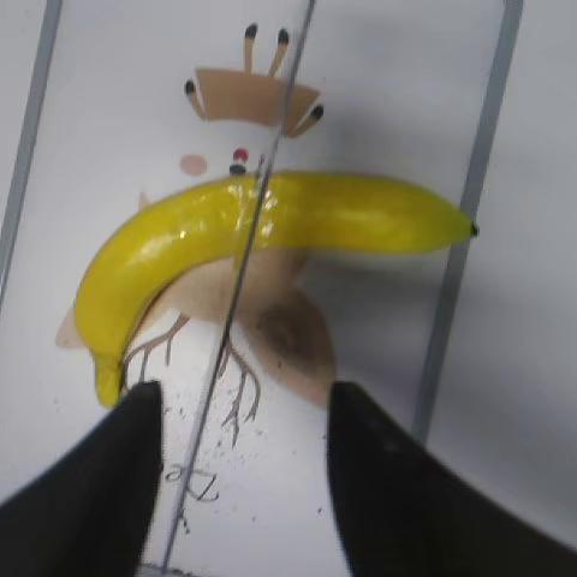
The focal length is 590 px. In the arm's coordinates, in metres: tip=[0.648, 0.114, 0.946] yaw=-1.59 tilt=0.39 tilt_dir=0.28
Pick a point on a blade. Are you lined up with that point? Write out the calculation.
Blade: at (226, 316)
Where the gripper would land: (280, 341)
Gap right in the image ≈ -0.026 m
Gap up in the image ≈ 0.011 m
Image right, in the arm's axes = (cos(yaw), sin(yaw)) = (cos(-1.59), sin(-1.59)) = (-0.019, -1.000)
Image up, in the arm's axes = (-sin(yaw), cos(yaw)) = (1.000, -0.019)
Move = gap right · image right + gap up · image up = -0.026 · (-0.019, -1.000) + 0.011 · (1.000, -0.019) = (0.011, 0.026) m
Goal = tip + move = (0.648, 0.114) + (0.011, 0.026) = (0.659, 0.140) m
Length of the move = √(0.011² + 0.026²) = 0.028 m
Lined up (within 0.02 m)? 0.028 ≥ 0.02, so no
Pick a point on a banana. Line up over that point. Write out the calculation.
Banana: at (351, 216)
Where the gripper would land: (280, 341)
Gap right in the image ≈ 0.031 m
Gap up in the image ≈ 0.057 m
Image right, in the arm's axes = (cos(yaw), sin(yaw)) = (cos(-1.59), sin(-1.59)) = (-0.019, -1.000)
Image up, in the arm's axes = (-sin(yaw), cos(yaw)) = (1.000, -0.019)
Move = gap right · image right + gap up · image up = 0.031 · (-0.019, -1.000) + 0.057 · (1.000, -0.019) = (0.056, -0.032) m
Goal = tip + move = (0.648, 0.114) + (0.056, -0.032) = (0.704, 0.082) m
Length of the move = √(0.056² + (-0.032)²) = 0.064 m
Lined up before the move (within 0.02 m)? 0.064 ≥ 0.02, so no
